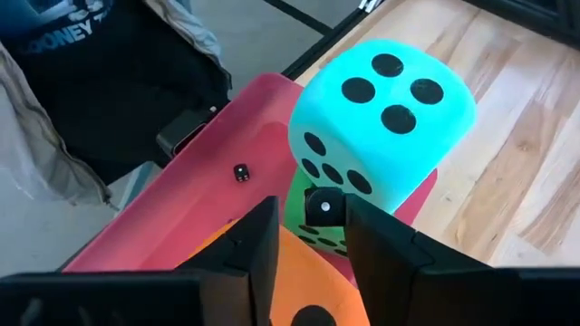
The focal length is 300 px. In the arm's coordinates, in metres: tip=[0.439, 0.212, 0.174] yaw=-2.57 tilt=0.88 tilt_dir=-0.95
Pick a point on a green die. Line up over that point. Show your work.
Green die: at (324, 238)
Where the gripper would land: (316, 212)
Error right in the picture ≈ 0.010 m
Error up in the picture ≈ 0.025 m (as if seen from straight overhead; perspective puts the point's pixel below the landing spot)
Picture right, in the arm's axes = (cos(yaw), sin(yaw)) = (cos(-2.57), sin(-2.57)) = (-0.841, -0.541)
Picture up, in the arm's axes = (-sin(yaw), cos(yaw)) = (0.541, -0.841)
Move = error right × picture right + error up × picture up = 0.010 × (-0.841, -0.541) + 0.025 × (0.541, -0.841) = (0.005, -0.026) m
New position = tip + move = (0.439, 0.212) + (0.005, -0.026) = (0.444, 0.186) m
Length of the move = √(0.005² + (-0.026)²) = 0.026 m
Lined up before moving (within 0.02 m)? 0.026 ≥ 0.02, so no
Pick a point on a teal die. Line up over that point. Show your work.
Teal die: at (383, 114)
Where the gripper would land: (316, 212)
Error right in the picture ≈ 0.037 m
Error up in the picture ≈ 0.055 m
Picture right, in the arm's axes = (cos(yaw), sin(yaw)) = (cos(-2.57), sin(-2.57)) = (-0.841, -0.541)
Picture up, in the arm's axes = (-sin(yaw), cos(yaw)) = (0.541, -0.841)
Move = error right × picture right + error up × picture up = 0.037 × (-0.841, -0.541) + 0.055 × (0.541, -0.841) = (-0.001, -0.066) m
New position = tip + move = (0.439, 0.212) + (-0.001, -0.066) = (0.438, 0.146) m
Length of the move = √((-0.001)² + (-0.066)²) = 0.066 m
Lined up before moving (within 0.02 m)? 0.066 ≥ 0.02, so no
